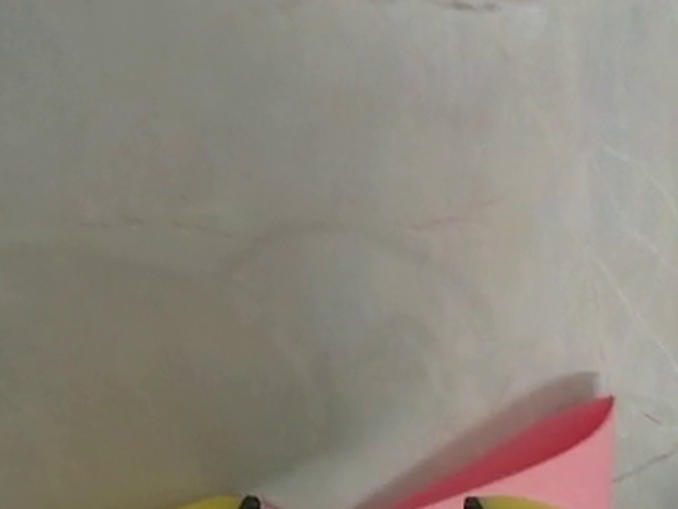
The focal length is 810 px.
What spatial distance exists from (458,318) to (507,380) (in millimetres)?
16

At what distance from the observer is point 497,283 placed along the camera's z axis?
4.46 inches

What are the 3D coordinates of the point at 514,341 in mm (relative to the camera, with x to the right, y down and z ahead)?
(26, 13, 118)

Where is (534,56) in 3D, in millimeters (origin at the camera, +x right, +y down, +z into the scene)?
(26, -27, 108)

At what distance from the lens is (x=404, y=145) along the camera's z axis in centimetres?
9.8

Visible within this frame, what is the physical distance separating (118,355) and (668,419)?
110 millimetres

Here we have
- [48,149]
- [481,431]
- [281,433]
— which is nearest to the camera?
[48,149]

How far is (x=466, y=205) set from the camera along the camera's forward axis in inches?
4.18

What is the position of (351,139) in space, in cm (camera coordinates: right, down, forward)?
(0.1, -1.3, 9.3)

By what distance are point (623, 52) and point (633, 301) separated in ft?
0.14

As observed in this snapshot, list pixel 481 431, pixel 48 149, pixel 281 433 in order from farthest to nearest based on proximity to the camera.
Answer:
pixel 481 431 → pixel 281 433 → pixel 48 149

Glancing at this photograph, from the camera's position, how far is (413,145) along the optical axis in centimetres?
9.9

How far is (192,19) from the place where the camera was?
3.09 inches

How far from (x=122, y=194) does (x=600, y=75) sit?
7.4cm

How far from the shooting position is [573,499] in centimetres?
13.2

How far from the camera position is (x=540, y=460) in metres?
0.12

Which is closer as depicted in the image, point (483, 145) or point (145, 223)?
point (145, 223)

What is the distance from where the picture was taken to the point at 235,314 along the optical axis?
0.291 ft

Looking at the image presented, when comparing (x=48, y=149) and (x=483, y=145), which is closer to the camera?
(x=48, y=149)

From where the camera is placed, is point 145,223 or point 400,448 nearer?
point 145,223

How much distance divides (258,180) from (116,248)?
0.055 ft

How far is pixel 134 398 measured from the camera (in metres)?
0.08

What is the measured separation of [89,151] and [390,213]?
38mm
